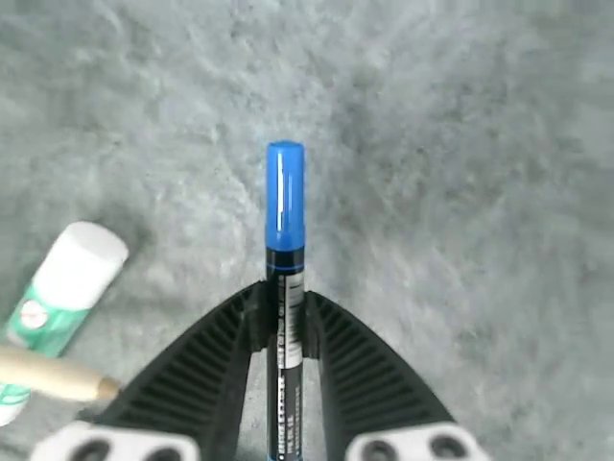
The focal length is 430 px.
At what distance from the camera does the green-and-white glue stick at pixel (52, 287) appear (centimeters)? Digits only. 13.9
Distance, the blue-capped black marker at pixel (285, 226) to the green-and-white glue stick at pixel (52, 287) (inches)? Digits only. 3.2
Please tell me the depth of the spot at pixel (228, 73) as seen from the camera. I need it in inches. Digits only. 5.4
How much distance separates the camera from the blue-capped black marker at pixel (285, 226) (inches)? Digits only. 4.5
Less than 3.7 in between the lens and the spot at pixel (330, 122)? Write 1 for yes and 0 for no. 0
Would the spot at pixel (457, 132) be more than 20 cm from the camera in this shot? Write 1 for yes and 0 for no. 0
